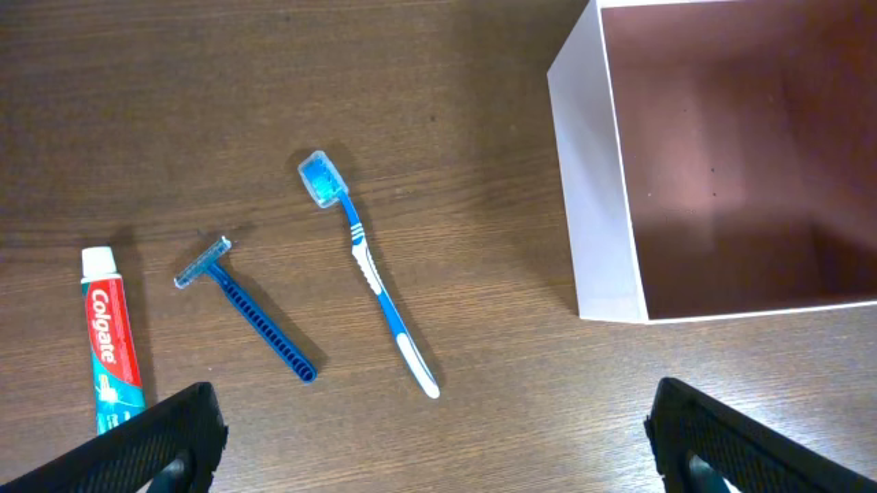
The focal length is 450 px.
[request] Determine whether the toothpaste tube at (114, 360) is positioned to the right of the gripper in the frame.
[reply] No
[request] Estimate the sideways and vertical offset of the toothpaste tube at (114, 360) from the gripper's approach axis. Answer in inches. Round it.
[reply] left 8; down 5
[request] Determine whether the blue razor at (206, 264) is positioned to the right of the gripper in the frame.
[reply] No
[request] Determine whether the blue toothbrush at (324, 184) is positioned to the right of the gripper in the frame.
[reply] No
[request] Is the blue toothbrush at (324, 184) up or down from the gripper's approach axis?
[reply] down
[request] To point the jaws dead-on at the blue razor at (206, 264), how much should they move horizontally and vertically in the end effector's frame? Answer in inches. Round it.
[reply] left 6; down 3
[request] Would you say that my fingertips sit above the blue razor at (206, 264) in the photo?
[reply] No
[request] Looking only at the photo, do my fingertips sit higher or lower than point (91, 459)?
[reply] Higher
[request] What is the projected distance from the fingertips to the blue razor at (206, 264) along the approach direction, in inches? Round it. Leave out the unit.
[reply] 8
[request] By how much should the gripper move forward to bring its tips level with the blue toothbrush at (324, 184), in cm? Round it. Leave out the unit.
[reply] 23
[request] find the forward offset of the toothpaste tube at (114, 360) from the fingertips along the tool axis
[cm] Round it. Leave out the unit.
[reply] 15
